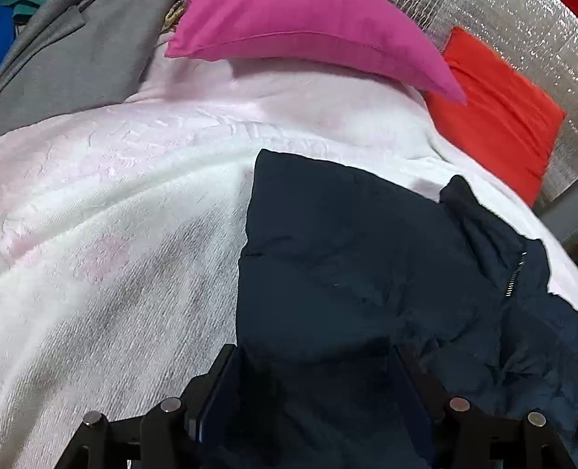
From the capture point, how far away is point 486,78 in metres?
0.50

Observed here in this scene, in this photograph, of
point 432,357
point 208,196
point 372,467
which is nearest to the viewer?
point 372,467

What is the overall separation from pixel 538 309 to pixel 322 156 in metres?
0.29

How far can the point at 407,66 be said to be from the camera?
29.2cm

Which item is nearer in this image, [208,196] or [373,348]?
[373,348]

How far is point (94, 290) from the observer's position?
0.450 feet

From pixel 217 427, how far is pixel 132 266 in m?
0.12

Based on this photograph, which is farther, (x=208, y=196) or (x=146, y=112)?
(x=146, y=112)

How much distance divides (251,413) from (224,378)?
0.03 metres

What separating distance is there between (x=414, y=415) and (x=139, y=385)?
5.07 inches

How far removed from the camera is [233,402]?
90 millimetres

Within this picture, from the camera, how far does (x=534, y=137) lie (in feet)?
1.63

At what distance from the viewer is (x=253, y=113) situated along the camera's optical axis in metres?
0.33

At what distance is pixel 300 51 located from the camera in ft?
0.87

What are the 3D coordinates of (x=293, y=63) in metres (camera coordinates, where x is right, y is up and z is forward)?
(0.001, 0.233, 0.333)

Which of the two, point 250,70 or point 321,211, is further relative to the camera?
point 250,70

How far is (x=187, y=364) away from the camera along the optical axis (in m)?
0.13

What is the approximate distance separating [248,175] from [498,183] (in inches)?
19.51

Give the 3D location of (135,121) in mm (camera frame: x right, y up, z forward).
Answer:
(-169, 131, 263)

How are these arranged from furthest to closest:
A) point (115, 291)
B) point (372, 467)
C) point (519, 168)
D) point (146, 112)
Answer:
point (519, 168) → point (146, 112) → point (115, 291) → point (372, 467)

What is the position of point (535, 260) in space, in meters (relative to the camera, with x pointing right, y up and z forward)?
(0.272, -0.017, 0.225)

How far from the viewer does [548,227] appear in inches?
29.59

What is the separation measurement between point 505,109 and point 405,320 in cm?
70.8
